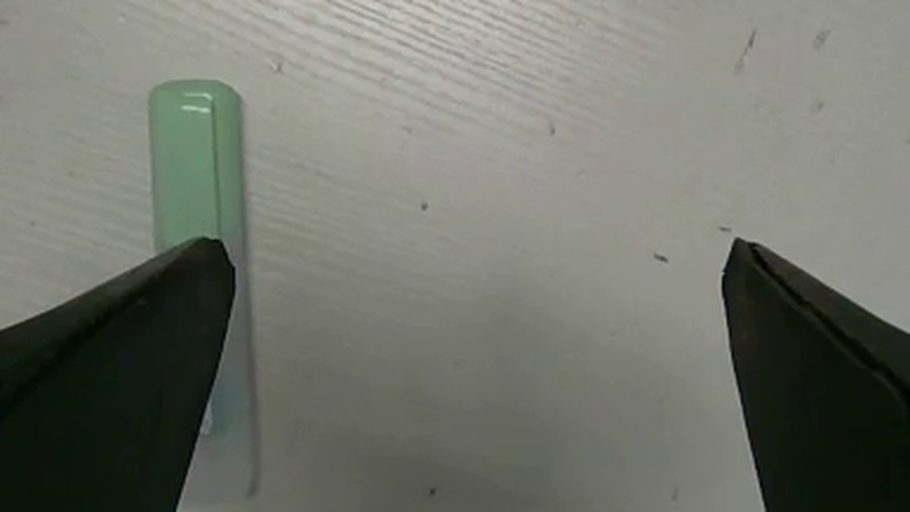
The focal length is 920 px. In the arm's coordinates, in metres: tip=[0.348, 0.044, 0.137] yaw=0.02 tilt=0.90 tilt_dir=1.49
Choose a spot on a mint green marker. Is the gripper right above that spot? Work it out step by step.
Mint green marker: at (193, 111)
Going straight down, the gripper lands at: (440, 216)
Error right in the picture ~ -0.069 m
Error up in the picture ~ 0.030 m
Picture right, in the arm's axes = (cos(yaw), sin(yaw)) = (cos(0.02), sin(0.02)) = (1.000, 0.020)
Picture up, in the arm's axes = (-sin(yaw), cos(yaw)) = (-0.020, 1.000)
Move = error right * picture right + error up * picture up = -0.069 * (1.000, 0.020) + 0.030 * (-0.020, 1.000) = (-0.070, 0.029) m
Goal = tip + move = (0.348, 0.044) + (-0.070, 0.029) = (0.278, 0.073) m
Distance to move = sqrt((-0.070)**2 + 0.029**2) = 0.076 m
Lined up (within 0.02 m)? 0.076 >= 0.02, so no
